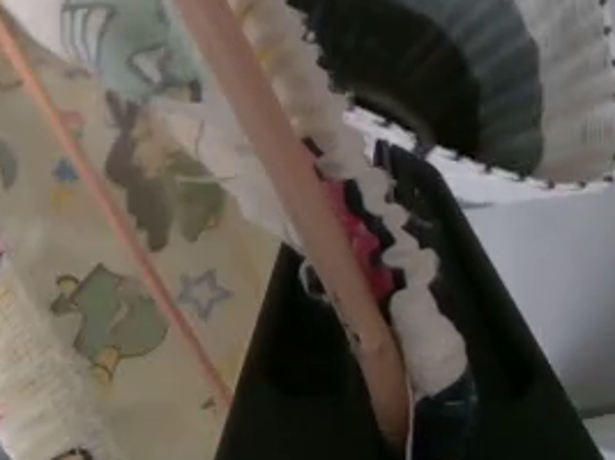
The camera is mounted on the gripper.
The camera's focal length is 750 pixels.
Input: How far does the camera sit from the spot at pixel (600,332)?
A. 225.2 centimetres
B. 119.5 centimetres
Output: B
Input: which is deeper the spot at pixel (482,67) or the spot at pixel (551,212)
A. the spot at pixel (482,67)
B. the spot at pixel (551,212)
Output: B
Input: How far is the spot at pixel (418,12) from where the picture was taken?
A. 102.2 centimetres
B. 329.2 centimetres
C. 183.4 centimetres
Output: A
